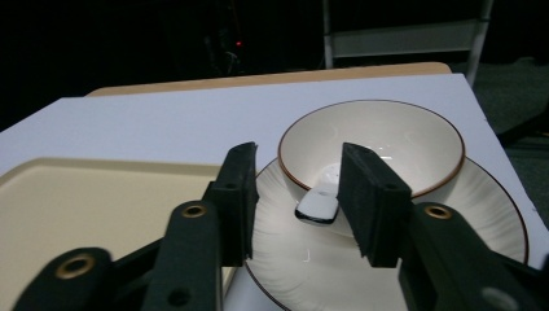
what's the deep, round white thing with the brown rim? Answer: a bowl
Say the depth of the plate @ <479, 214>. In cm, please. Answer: 18.8
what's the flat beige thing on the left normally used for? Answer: carrying food or dishes
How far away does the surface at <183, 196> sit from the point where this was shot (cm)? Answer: 28.7
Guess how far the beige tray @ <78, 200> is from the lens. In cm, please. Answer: 31.6
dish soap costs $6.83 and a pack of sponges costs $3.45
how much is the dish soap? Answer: the dish soap costs $6.83.
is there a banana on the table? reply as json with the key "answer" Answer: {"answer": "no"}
